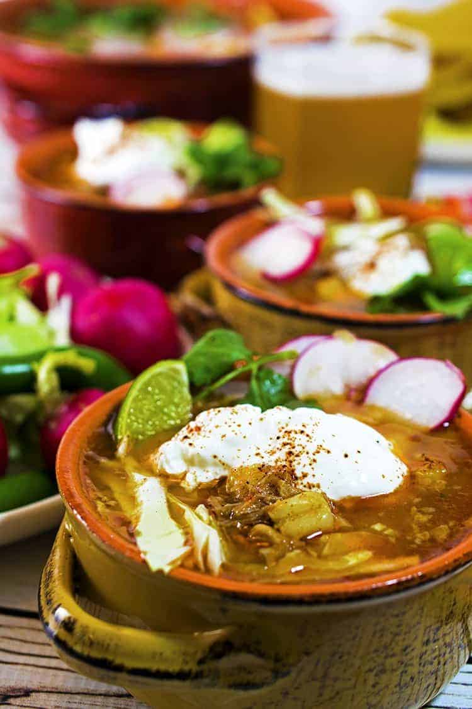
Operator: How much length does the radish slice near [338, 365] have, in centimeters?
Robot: 3.5 centimeters
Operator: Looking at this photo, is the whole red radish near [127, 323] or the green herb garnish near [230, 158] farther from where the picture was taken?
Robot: The green herb garnish
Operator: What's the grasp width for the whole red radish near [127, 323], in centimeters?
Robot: 4.4 centimeters
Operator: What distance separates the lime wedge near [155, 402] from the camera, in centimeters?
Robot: 46.5 centimeters
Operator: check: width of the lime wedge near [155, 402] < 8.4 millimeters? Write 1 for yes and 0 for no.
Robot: 0
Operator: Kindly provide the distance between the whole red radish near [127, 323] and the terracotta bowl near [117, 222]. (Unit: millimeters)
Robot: 97 millimeters
